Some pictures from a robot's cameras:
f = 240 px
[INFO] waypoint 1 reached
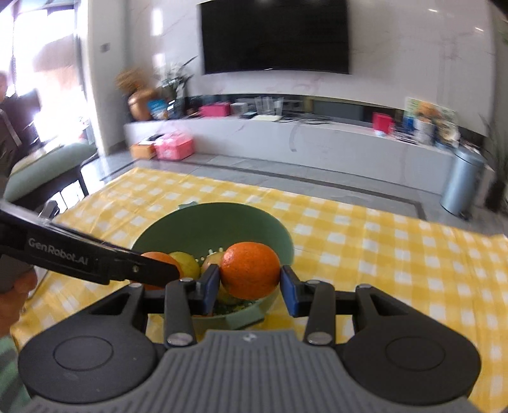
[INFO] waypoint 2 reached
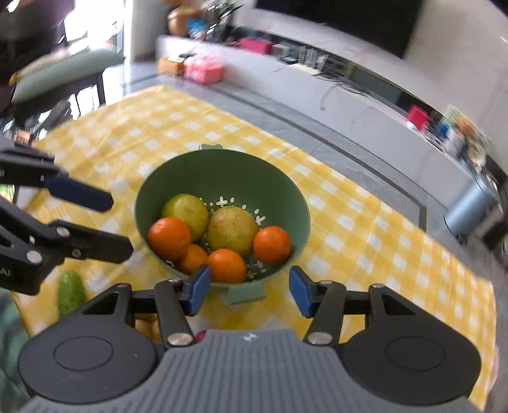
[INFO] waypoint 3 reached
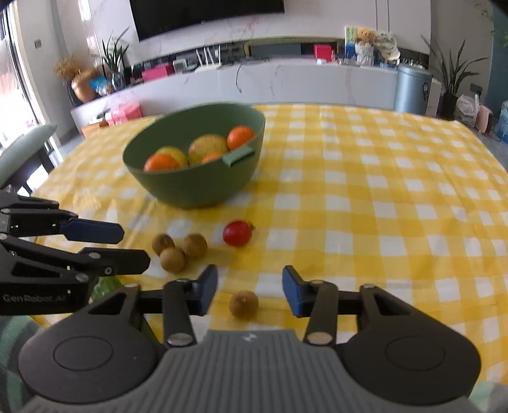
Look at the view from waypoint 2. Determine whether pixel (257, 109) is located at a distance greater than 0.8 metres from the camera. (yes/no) yes
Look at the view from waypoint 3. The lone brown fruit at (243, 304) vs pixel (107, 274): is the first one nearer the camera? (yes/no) no
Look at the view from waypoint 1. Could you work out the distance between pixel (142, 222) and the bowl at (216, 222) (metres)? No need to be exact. 0.20 metres
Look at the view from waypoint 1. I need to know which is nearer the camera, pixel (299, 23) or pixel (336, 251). pixel (336, 251)
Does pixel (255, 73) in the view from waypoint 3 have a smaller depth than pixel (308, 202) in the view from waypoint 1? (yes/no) no
